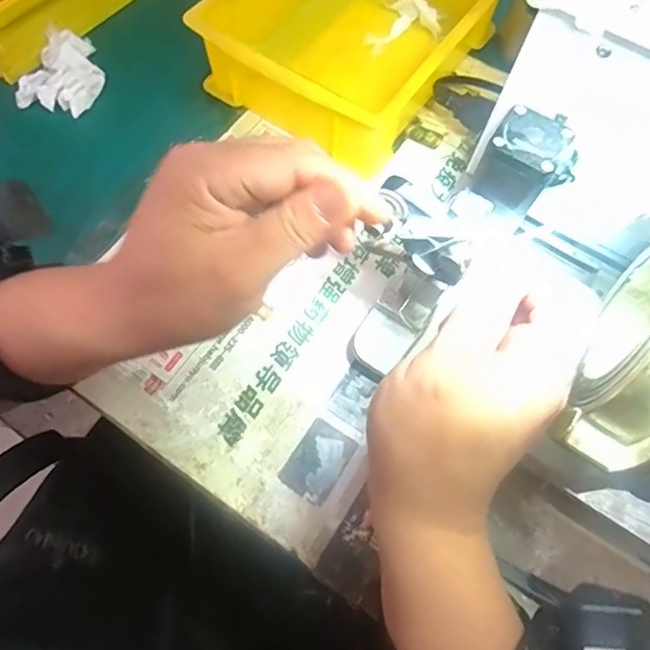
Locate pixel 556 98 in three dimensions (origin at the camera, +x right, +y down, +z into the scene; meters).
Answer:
(0.138, -0.136, 0.307)

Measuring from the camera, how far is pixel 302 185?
0.208 metres

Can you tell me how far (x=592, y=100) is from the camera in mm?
292

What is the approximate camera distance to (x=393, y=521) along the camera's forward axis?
232mm

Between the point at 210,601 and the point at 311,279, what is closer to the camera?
the point at 311,279

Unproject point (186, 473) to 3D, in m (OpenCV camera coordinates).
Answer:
(-0.083, 0.088, 0.331)

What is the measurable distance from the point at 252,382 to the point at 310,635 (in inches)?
7.69

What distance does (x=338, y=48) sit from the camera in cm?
45.6

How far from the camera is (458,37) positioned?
38.6cm

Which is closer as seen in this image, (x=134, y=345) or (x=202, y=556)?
(x=134, y=345)

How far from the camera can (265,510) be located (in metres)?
0.328

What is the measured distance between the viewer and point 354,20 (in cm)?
46.6

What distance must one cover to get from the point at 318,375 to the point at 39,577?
299 mm

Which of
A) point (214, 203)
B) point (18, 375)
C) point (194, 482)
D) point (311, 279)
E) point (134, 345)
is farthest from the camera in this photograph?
point (311, 279)

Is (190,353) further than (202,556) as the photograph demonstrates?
No

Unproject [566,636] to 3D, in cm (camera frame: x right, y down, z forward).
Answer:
(9.6, 12.2, 22.2)

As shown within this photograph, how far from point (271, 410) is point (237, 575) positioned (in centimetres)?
16.8

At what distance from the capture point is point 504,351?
223 mm

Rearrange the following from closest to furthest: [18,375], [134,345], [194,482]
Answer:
[134,345] < [18,375] < [194,482]

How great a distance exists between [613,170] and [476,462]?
20.0 centimetres

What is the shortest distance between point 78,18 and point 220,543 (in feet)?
1.516

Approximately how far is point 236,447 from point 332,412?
0.064 metres

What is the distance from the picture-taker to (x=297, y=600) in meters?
0.420
